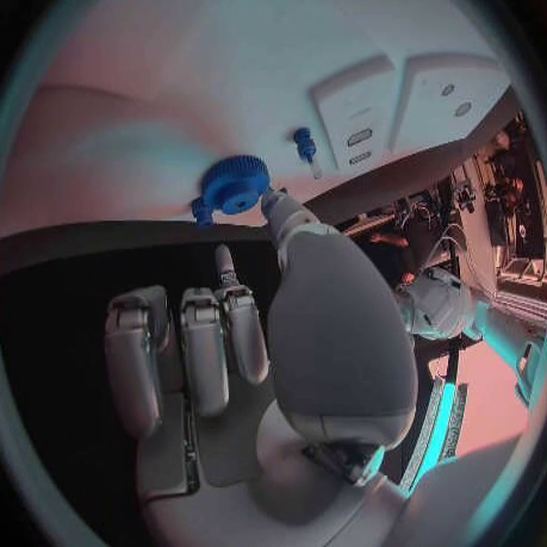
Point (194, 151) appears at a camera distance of 0.08 m.
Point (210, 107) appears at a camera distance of 0.06 m.
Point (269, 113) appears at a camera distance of 0.08 m.
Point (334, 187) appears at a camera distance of 0.22 m.
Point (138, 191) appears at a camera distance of 0.09 m.
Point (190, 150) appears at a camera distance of 0.08 m.
